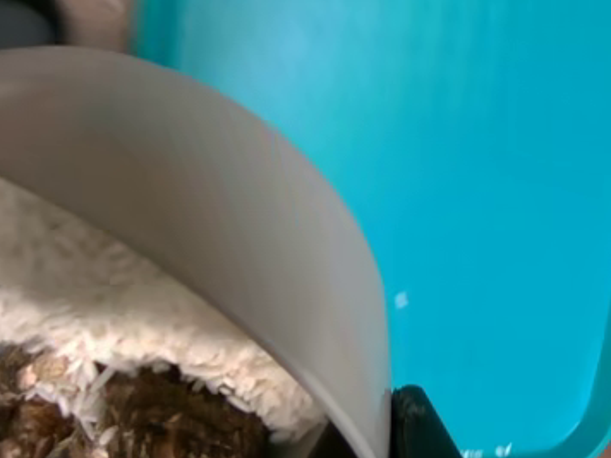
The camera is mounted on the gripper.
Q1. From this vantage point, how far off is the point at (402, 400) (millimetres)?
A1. about 83 millimetres

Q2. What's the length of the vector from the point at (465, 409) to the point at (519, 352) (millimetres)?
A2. about 47 millimetres

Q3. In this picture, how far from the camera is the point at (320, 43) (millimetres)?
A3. about 258 millimetres

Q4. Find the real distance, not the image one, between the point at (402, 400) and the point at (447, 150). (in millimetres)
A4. about 221 millimetres

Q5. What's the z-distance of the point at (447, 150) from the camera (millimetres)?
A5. about 285 millimetres

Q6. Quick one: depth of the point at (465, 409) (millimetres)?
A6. about 324 millimetres

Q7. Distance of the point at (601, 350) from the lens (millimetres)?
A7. about 339 millimetres

